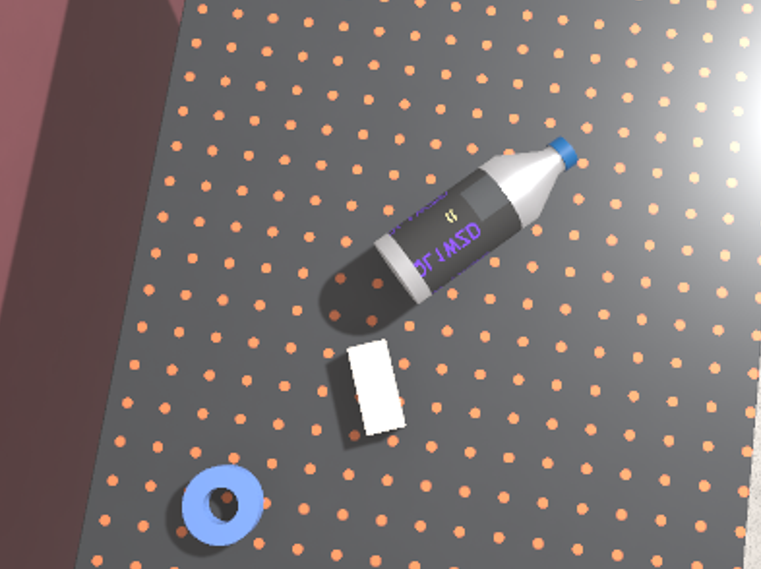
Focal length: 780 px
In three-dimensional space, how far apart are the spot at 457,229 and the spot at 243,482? Approximately 0.295 metres
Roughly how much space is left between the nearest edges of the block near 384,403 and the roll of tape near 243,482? Approximately 0.109 metres
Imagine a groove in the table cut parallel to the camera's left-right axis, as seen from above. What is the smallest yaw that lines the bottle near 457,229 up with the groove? Approximately 36°
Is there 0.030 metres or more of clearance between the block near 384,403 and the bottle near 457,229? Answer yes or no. Yes
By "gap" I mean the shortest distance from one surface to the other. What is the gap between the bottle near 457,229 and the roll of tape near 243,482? Approximately 0.216 metres
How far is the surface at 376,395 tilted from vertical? Approximately 90°
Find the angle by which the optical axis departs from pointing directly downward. Approximately 9°
